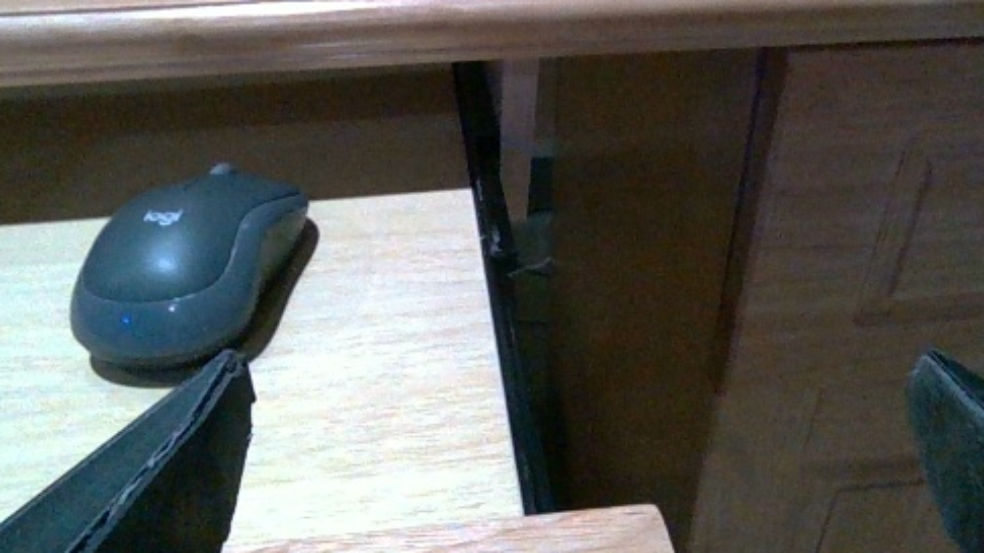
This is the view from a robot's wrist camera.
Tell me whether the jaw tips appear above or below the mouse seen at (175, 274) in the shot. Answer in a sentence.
In the shot, the jaw tips are below the mouse seen at (175, 274).
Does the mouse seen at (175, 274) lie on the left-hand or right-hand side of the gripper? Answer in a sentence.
The side of the gripper that the mouse seen at (175, 274) is on is the left.
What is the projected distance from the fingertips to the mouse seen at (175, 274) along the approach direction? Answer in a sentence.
The fingertips would come level with the mouse seen at (175, 274) after a forward move of 10.8 cm.
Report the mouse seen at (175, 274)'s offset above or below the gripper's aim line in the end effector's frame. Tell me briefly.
Shift 6.0 cm down.
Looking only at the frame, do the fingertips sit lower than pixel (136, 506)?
No.
